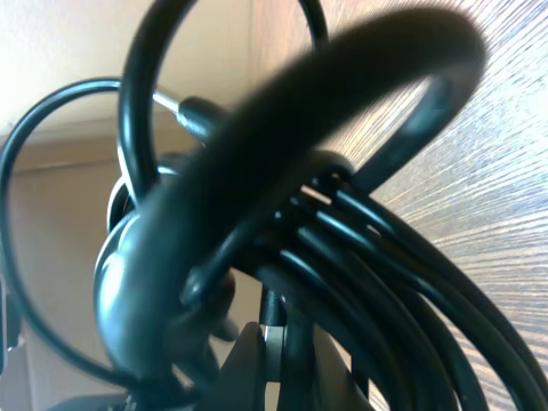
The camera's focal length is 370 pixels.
Let me know whether the surface at <25, 78> is farther from the camera than 60 in.
Answer: No.
How far is the surface at <25, 78> located from the surface at <351, 328>? Measure in inches. Use a full sentence.
Answer: The segment joining the surface at <25, 78> and the surface at <351, 328> has a length of 33.5 in.
Could you estimate how far the surface at <429, 347> is from the camera? Measure in inches. Use a full sentence.
Answer: The z-distance from the camera to the surface at <429, 347> is 3.0 in.
